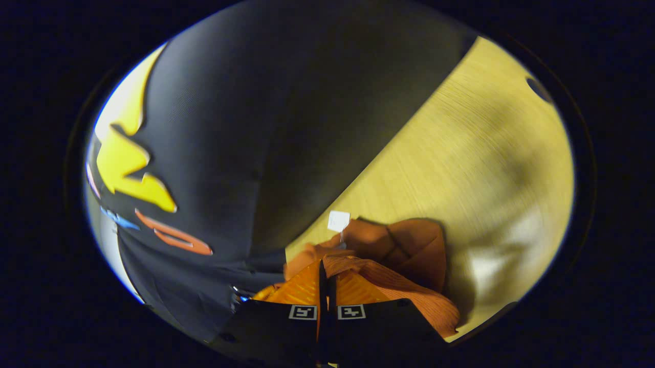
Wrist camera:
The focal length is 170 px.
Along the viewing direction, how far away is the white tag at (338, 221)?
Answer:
about 37.1 centimetres
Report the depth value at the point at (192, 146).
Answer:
about 14.8 centimetres
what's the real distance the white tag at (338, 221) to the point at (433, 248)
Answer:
about 24.4 centimetres
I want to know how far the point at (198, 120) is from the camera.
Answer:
about 12.4 centimetres
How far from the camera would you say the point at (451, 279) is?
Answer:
about 12.5 centimetres
